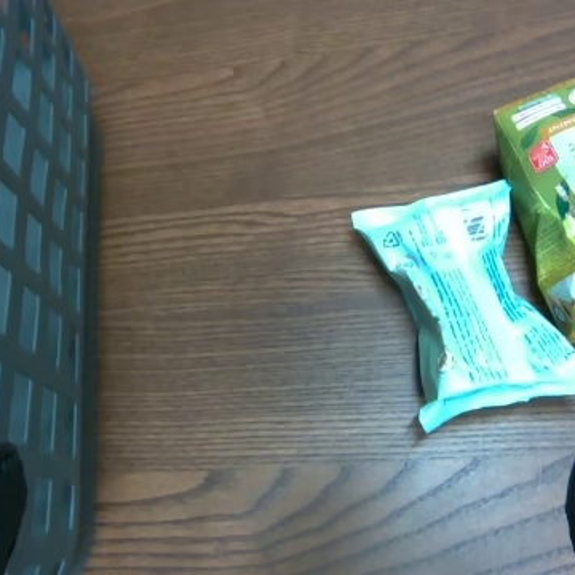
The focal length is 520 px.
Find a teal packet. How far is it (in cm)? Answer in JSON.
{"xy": [499, 360], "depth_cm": 23.7}
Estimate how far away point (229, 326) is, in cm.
30.4
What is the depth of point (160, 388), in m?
0.296
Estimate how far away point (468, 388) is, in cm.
23.5
